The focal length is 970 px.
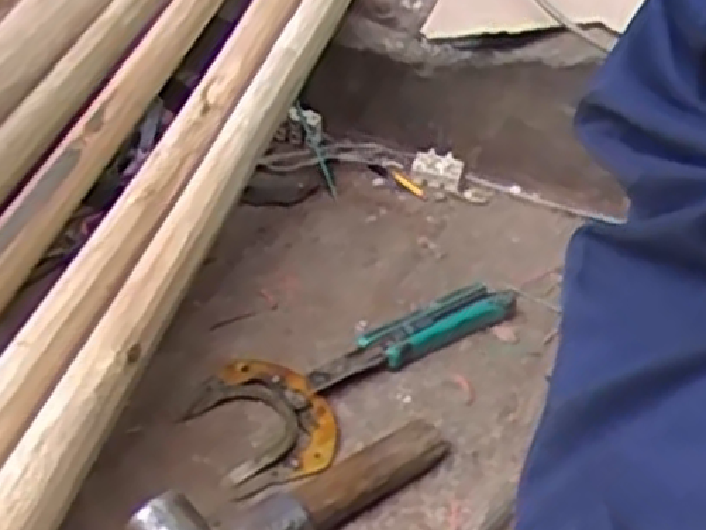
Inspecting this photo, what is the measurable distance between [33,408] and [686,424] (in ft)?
1.243

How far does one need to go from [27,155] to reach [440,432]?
34.6 centimetres

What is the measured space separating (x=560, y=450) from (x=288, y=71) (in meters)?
0.484

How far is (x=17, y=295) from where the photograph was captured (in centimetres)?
61.9

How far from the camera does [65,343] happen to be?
57.7 centimetres

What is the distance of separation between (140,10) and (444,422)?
416 millimetres

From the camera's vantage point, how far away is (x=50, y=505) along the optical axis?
1.618 feet

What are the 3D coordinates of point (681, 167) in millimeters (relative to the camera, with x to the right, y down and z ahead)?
(106, -31, 312)

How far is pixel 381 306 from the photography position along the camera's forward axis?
2.459ft

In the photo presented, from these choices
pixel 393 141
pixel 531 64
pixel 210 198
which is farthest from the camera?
pixel 393 141

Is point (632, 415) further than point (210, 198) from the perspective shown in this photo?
No

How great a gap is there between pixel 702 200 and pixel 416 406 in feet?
1.241

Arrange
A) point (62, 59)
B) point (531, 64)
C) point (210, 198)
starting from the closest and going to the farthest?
point (210, 198), point (62, 59), point (531, 64)

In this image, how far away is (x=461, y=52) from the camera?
2.792ft

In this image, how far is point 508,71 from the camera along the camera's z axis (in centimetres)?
83.7

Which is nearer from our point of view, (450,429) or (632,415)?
(632,415)

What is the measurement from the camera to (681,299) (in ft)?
1.051

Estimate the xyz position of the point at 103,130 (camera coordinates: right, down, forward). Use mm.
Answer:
(-182, -98, 703)

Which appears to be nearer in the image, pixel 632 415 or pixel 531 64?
pixel 632 415

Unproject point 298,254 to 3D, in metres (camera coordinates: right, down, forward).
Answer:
(-0.045, -0.009, 0.791)

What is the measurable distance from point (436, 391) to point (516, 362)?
0.069m

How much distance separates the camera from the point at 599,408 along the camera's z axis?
12.16 inches

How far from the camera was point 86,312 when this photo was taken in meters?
0.600
